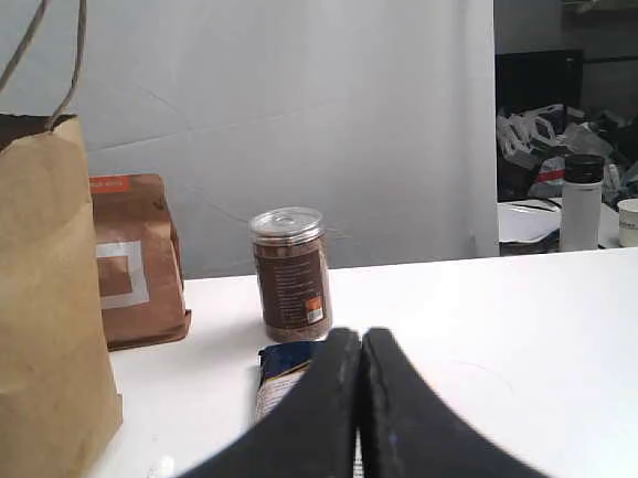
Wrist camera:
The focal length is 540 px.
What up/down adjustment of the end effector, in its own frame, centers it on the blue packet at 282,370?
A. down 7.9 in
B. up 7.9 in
A.
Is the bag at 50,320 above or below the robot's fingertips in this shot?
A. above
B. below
A.
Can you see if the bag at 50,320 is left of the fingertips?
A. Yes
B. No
A.
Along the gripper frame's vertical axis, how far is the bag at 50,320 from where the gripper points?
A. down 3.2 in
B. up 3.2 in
A.
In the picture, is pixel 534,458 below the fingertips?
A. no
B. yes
B.
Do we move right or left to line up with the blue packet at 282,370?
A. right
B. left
B.
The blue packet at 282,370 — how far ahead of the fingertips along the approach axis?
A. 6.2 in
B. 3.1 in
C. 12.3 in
C.
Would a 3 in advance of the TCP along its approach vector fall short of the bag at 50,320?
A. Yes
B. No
A.
